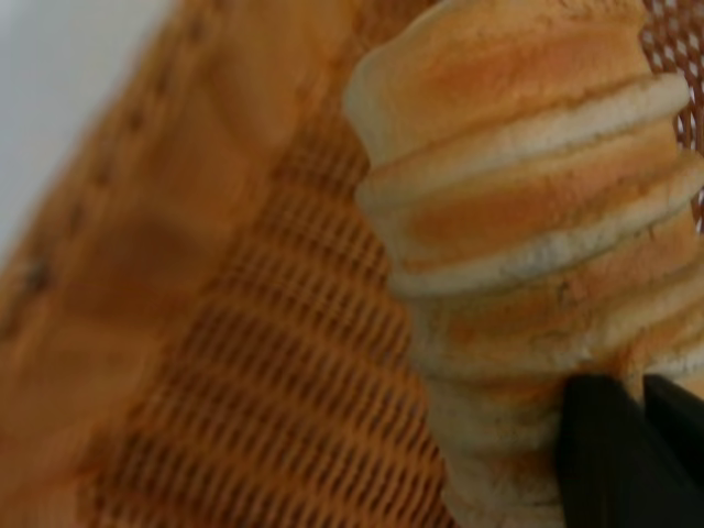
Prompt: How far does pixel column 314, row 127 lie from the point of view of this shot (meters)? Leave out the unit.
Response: 0.250

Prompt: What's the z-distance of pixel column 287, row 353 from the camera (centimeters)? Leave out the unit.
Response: 24.3

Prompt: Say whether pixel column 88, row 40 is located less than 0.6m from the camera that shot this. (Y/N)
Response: Y.

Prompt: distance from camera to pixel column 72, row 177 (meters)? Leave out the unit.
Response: 0.176

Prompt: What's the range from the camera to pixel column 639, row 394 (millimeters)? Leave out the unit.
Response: 113

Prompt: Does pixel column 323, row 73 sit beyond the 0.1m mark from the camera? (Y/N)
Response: Y.

